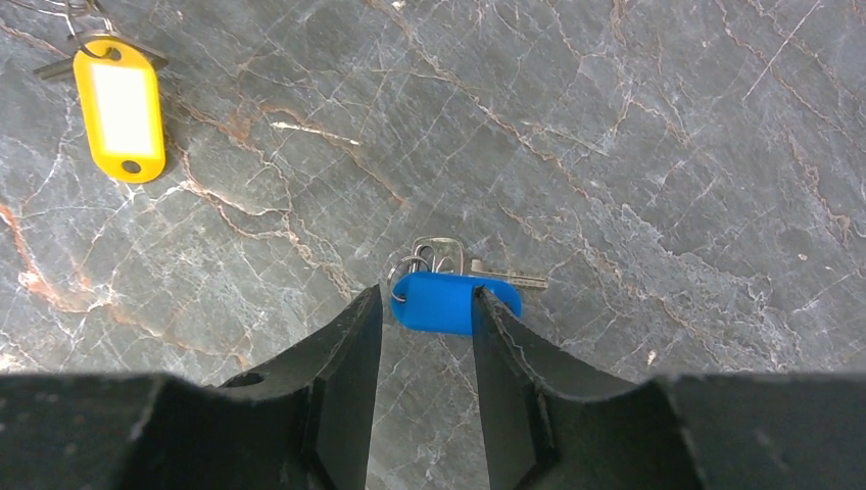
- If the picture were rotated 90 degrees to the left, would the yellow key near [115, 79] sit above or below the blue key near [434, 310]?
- below
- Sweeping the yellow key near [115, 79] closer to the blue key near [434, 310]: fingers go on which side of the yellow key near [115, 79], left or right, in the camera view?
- left
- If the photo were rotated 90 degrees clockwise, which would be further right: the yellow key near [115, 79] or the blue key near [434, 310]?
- the yellow key
